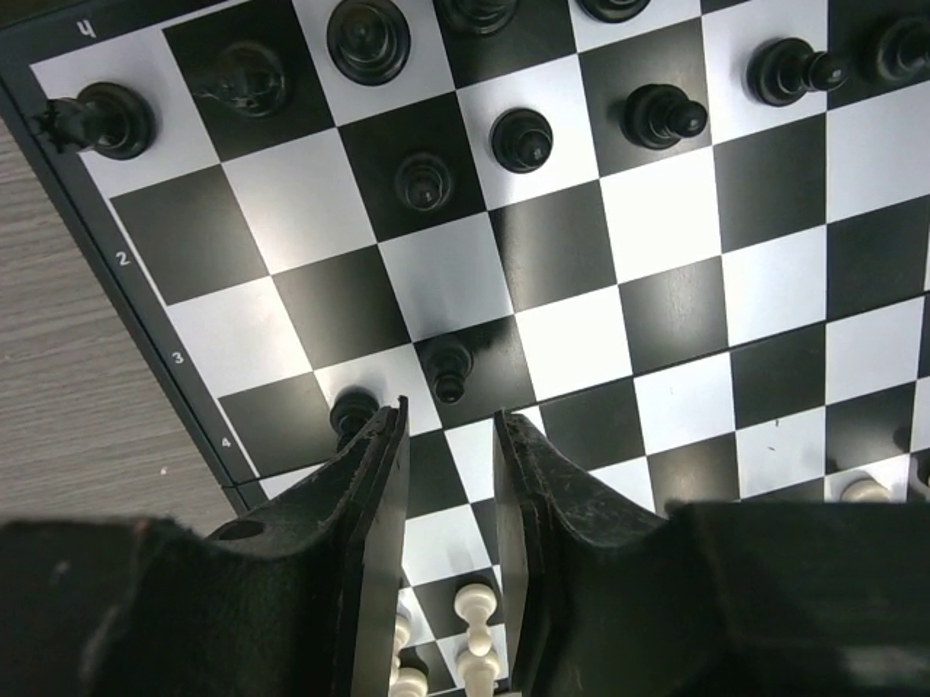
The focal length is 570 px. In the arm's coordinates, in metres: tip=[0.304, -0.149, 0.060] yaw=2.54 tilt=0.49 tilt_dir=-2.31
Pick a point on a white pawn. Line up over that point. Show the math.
White pawn: pixel (475, 601)
Going straight down, the gripper lands at: (452, 410)
Offset right in the picture ≈ 0.009 m
Offset up in the picture ≈ -0.092 m
Picture right, in the arm's axes = (cos(yaw), sin(yaw)) = (cos(2.54), sin(2.54)) = (-0.824, 0.566)
Picture up, in the arm's axes = (-sin(yaw), cos(yaw)) = (-0.566, -0.824)
Move = offset right × picture right + offset up × picture up = 0.009 × (-0.824, 0.566) + (-0.092) × (-0.566, -0.824) = (0.045, 0.081) m
Target = tip + move = (0.304, -0.149) + (0.045, 0.081) = (0.349, -0.068) m
Length of the move = √(0.045² + 0.081²) = 0.093 m
Lined up before moving (within 0.02 m)? 0.093 ≥ 0.02, so no
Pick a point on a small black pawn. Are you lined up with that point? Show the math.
Small black pawn: pixel (660, 115)
Going straight down, the gripper lands at: (452, 410)
Offset right in the picture ≈ 0.051 m
Offset up in the picture ≈ 0.074 m
Picture right, in the arm's axes = (cos(yaw), sin(yaw)) = (cos(2.54), sin(2.54)) = (-0.824, 0.566)
Picture up, in the arm's axes = (-sin(yaw), cos(yaw)) = (-0.566, -0.824)
Move = offset right × picture right + offset up × picture up = 0.051 × (-0.824, 0.566) + 0.074 × (-0.566, -0.824) = (-0.084, -0.032) m
Target = tip + move = (0.304, -0.149) + (-0.084, -0.032) = (0.220, -0.181) m
Length of the move = √((-0.084)² + (-0.032)²) = 0.090 m
Lined up (within 0.02 m)? 0.090 ≥ 0.02, so no
